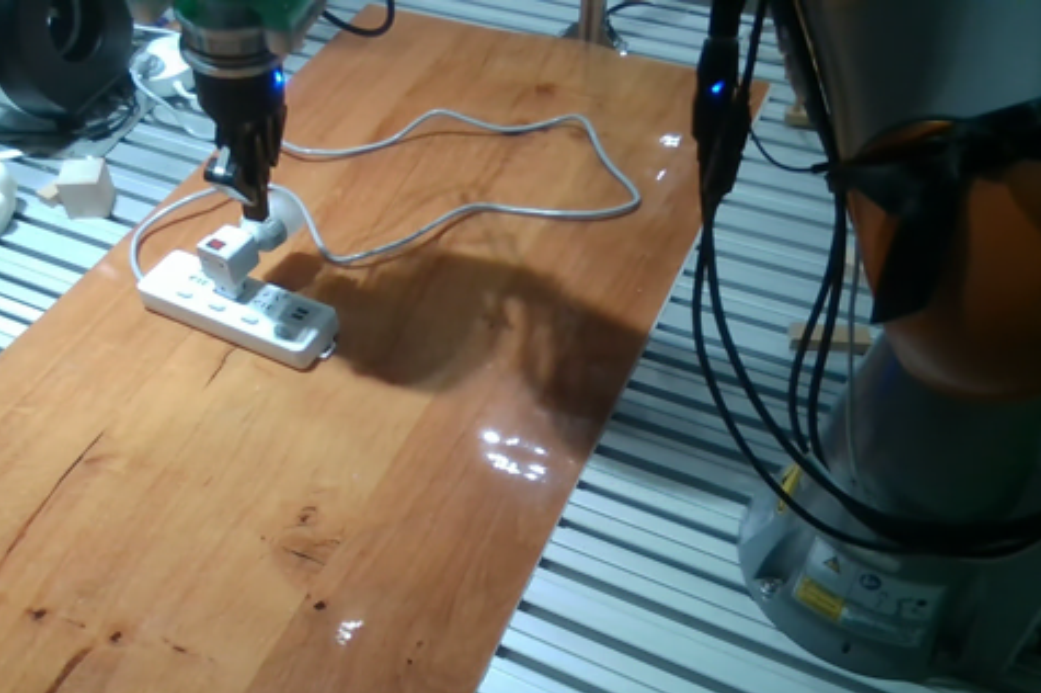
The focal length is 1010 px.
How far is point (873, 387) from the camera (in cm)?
68.7
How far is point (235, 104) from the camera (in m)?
0.84
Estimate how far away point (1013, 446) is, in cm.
65.0
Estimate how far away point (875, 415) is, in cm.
68.0
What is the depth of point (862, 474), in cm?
68.0
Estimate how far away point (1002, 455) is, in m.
0.65
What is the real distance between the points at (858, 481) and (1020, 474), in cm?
9.7
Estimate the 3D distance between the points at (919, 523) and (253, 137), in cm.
61.1
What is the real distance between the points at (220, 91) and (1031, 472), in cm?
66.5
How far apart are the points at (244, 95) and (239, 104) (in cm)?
0.9
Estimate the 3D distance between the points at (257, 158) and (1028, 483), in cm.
65.7
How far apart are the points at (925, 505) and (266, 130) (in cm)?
61.7
